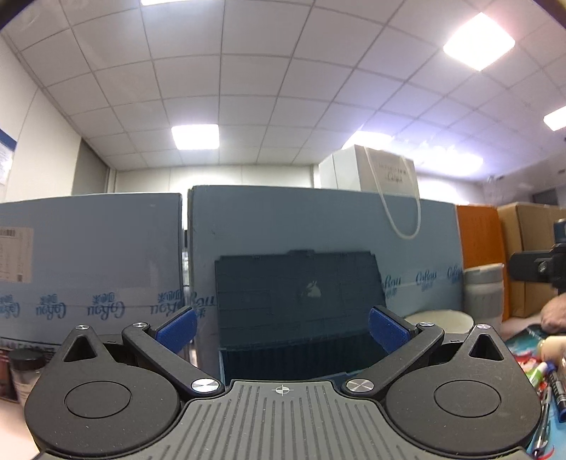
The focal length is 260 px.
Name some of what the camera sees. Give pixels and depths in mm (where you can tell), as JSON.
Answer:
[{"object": "dark-lidded jar", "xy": [25, 368]}, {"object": "dark blue storage box", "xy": [301, 318], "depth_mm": 283}]

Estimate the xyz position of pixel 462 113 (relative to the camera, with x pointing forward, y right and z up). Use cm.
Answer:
(243.2, 220.6, 164.1)

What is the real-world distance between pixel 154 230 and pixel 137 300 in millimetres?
86

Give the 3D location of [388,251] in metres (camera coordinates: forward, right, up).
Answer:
(0.358, 0.148, -0.008)

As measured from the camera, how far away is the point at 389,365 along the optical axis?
70 millimetres

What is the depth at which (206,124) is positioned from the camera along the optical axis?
2745 millimetres

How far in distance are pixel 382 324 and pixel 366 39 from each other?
2.29 meters

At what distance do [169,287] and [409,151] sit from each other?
4241 mm

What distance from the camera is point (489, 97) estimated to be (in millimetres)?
2001

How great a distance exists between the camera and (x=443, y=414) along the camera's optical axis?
0.04 metres

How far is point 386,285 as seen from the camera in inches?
13.71

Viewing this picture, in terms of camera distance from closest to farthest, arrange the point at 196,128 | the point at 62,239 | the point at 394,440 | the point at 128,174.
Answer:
the point at 394,440 < the point at 62,239 < the point at 196,128 < the point at 128,174

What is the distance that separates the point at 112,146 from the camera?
2.80 m

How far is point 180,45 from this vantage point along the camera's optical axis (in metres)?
1.50

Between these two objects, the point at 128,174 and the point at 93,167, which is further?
the point at 128,174

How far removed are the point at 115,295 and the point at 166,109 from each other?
2.76m

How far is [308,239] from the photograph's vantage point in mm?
321

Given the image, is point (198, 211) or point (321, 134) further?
point (321, 134)
